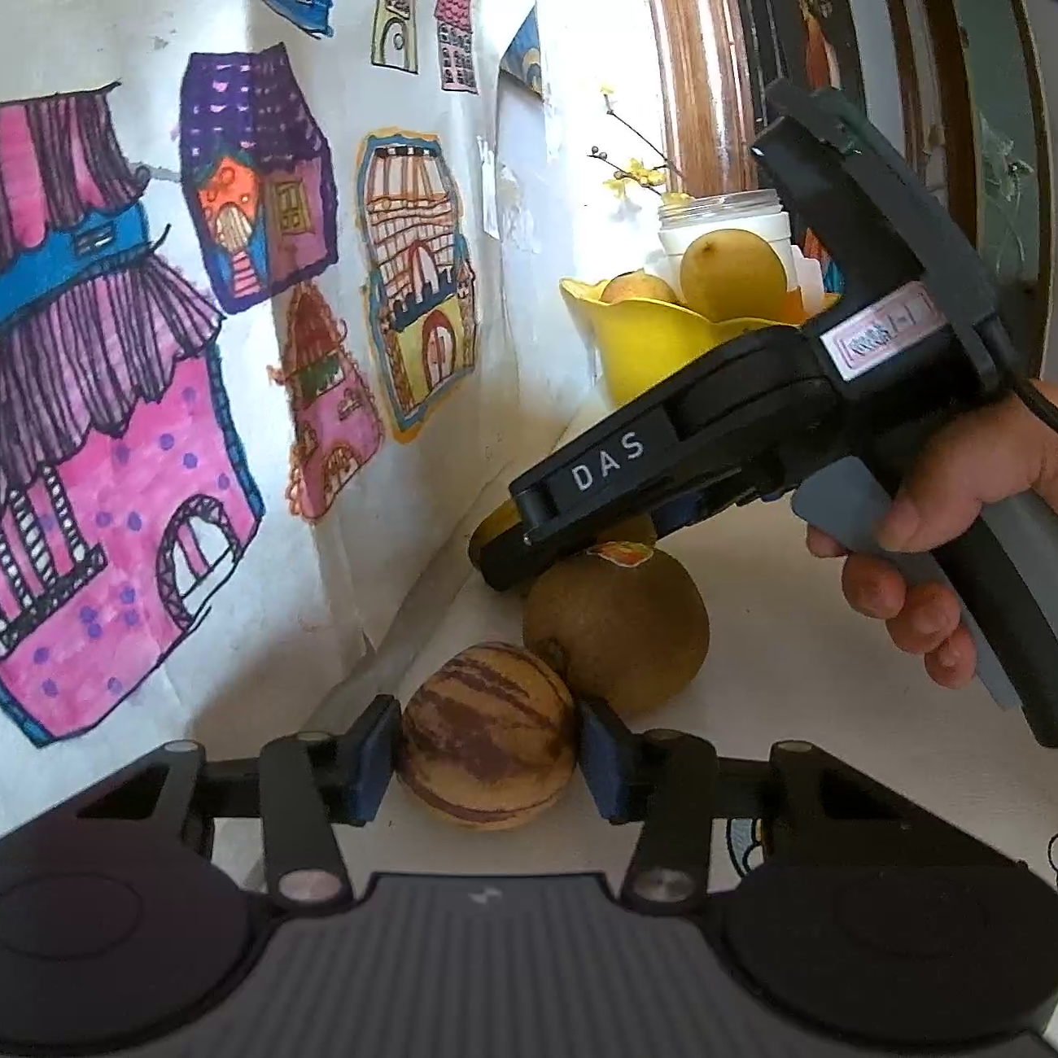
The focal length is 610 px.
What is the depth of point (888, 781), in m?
0.151
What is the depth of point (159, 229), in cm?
9.1
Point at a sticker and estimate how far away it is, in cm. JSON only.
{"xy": [898, 321], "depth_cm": 10.7}
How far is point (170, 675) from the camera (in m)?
0.109
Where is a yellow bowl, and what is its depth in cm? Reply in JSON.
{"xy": [645, 339], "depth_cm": 30.8}
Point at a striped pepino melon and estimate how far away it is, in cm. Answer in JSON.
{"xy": [487, 732], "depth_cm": 13.3}
